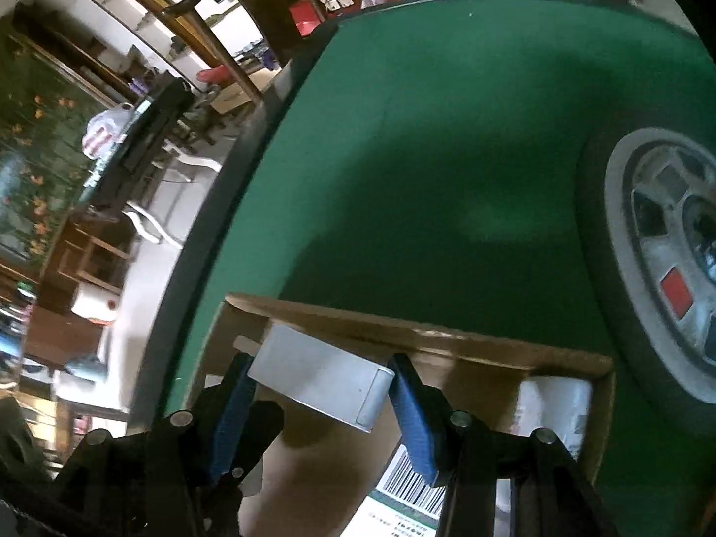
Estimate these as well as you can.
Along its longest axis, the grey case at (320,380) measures 4.8 centimetres.
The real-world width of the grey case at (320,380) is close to 2.3 centimetres.
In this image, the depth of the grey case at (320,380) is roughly 10.1 centimetres.
